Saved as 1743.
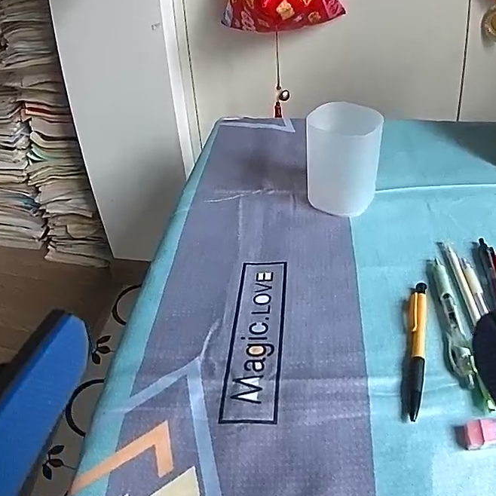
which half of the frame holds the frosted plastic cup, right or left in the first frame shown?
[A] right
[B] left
[A] right
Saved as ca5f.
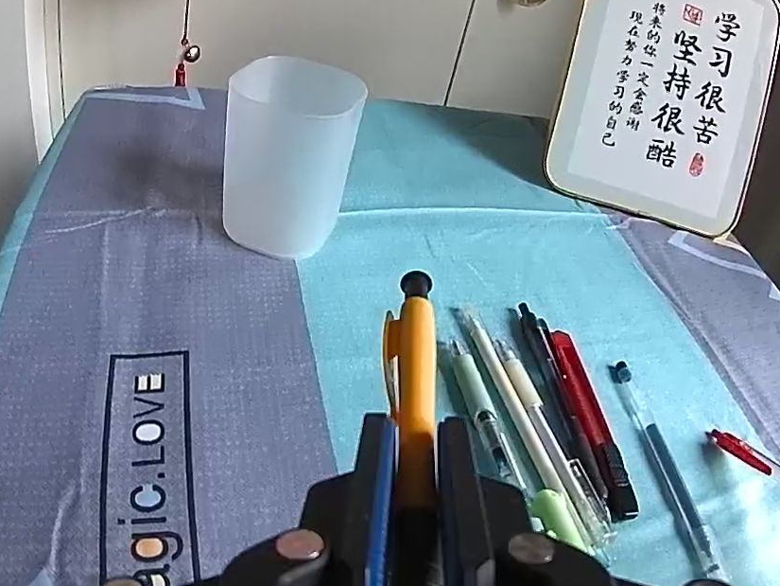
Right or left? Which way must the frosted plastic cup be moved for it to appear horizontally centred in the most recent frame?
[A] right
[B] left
[A] right
